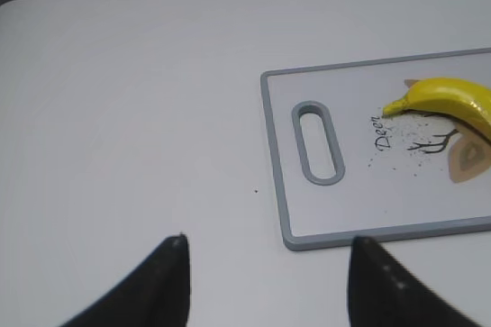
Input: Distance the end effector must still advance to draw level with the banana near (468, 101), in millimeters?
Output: Approx. 316 mm.
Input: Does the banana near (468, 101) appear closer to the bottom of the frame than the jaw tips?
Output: No.
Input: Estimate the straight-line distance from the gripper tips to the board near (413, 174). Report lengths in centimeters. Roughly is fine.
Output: Approx. 32 cm.
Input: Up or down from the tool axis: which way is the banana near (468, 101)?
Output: Down.
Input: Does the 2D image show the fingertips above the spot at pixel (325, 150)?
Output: No.
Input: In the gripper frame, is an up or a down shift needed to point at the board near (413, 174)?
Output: Down.
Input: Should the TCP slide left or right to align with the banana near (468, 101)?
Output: Right.
